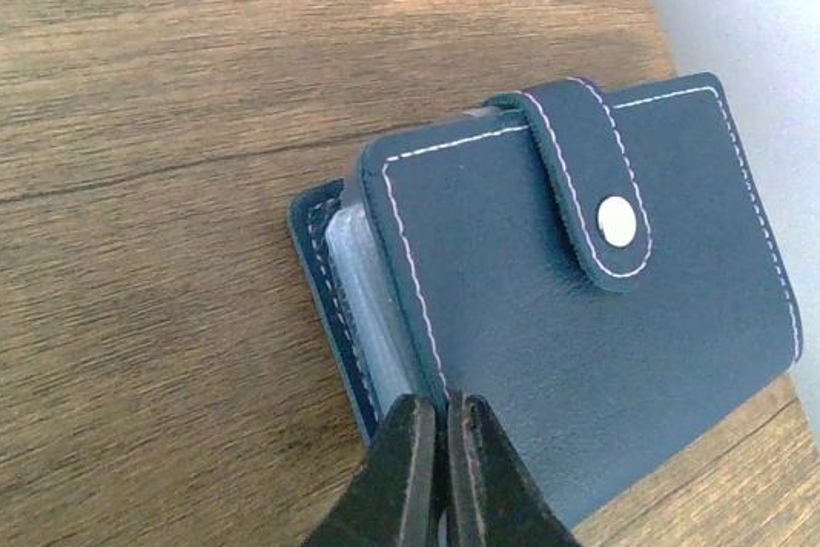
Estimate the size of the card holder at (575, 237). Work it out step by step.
True size ≈ 6.9 cm
Opposite edges: (517, 93), (650, 470)
Apparent size = √((650 - 517)² + (470 - 93)²) = 400 px
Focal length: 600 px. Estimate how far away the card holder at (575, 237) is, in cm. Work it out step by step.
Depth = focal length × true size / apparent size = 600 × 6.9 / 400 = 10.3 cm
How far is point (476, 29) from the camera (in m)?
0.14
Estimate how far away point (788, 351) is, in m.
0.12
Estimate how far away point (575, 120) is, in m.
0.10
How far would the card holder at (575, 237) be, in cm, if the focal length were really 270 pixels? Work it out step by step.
Depth = focal length × true size / apparent size = 270 × 6.9 / 400 = 4.7 cm
